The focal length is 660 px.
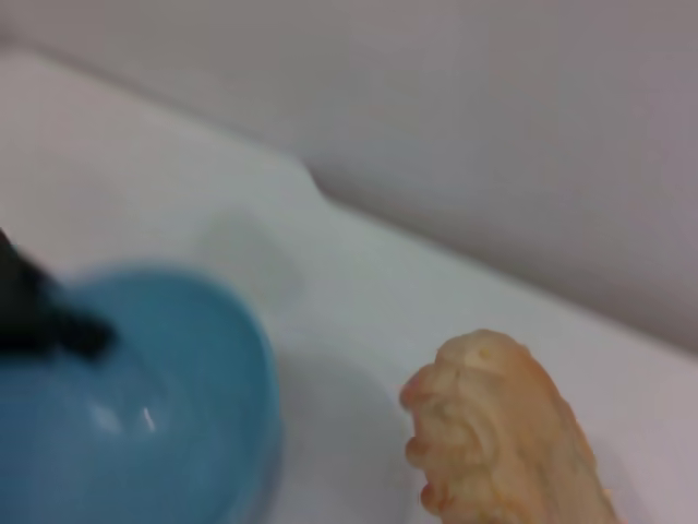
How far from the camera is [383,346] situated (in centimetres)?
44.1

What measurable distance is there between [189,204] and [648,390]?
361 millimetres

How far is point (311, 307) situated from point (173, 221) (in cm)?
13.7

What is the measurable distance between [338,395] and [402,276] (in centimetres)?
10.4

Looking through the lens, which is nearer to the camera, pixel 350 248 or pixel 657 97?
pixel 657 97

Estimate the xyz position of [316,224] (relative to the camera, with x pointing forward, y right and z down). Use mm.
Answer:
(511, -31, -30)

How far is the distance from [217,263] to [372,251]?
115mm

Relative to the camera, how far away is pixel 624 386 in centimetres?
43.7

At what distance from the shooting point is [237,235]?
0.51 meters

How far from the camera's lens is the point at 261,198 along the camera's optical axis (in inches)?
20.90

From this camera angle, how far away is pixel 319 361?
439 mm

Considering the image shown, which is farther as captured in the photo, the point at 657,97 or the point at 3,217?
the point at 3,217

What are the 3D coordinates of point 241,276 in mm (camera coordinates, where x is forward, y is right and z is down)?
(485, -84, 10)

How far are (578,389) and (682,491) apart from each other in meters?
0.08

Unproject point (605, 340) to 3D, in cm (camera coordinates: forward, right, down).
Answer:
(46.1, 17.3, 5.3)

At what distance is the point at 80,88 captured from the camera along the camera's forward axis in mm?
647

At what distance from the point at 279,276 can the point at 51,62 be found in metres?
0.38

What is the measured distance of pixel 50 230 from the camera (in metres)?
0.52

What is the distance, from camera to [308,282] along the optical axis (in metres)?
0.48

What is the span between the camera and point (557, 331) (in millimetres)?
459

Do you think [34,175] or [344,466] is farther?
[34,175]
